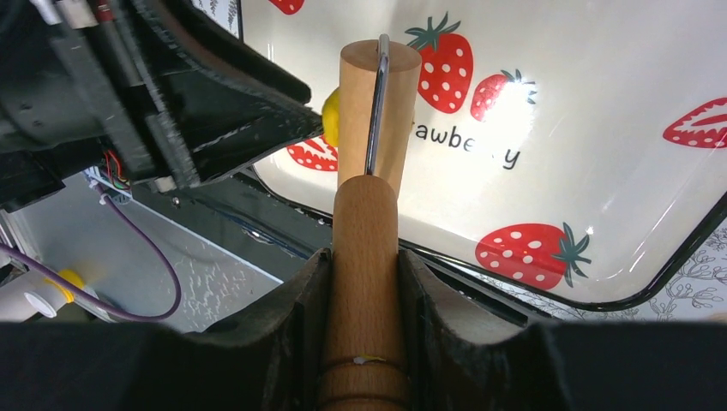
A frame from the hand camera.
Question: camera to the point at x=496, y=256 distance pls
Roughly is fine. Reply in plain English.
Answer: The camera sees the point at x=496, y=256 at a depth of 32 cm.

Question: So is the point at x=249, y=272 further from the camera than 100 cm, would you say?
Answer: no

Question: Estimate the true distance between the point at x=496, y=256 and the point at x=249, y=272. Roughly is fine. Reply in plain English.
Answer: Measured in 3D, the distance from the point at x=496, y=256 to the point at x=249, y=272 is 31 cm.

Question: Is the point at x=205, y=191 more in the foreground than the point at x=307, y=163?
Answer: no

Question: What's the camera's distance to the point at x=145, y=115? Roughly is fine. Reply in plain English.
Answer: The depth of the point at x=145, y=115 is 16 cm.

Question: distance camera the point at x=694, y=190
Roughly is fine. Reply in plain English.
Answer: The estimated depth of the point at x=694, y=190 from the camera is 24 cm.

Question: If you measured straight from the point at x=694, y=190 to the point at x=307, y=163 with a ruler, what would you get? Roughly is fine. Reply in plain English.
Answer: The direct distance between the point at x=694, y=190 and the point at x=307, y=163 works out to 29 cm.

